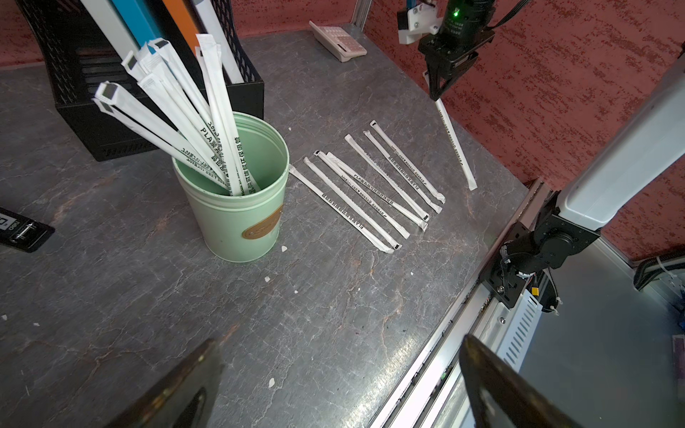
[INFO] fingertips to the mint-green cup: 184 millimetres
